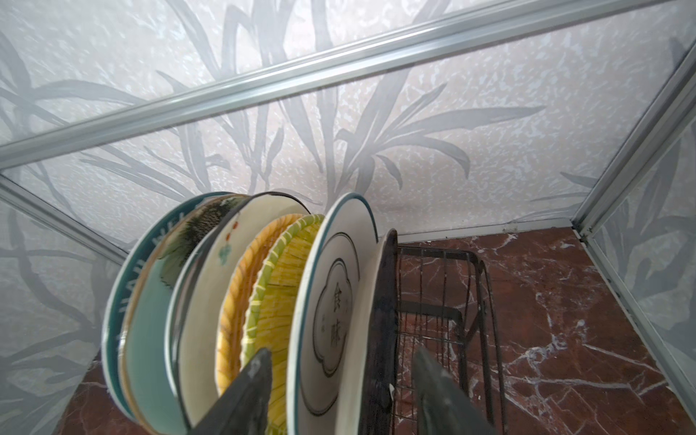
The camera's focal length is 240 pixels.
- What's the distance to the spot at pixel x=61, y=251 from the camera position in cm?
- ~63.3 centimeters
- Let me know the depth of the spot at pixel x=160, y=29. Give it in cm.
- ~32.2 centimeters
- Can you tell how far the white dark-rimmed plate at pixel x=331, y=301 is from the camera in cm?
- ~19.8 centimeters
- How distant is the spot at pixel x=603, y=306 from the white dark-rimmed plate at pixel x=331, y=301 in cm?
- ~50.2 centimeters
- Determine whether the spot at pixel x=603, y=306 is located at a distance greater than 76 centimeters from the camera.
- No
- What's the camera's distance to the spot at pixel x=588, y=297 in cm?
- ~42.2 centimeters
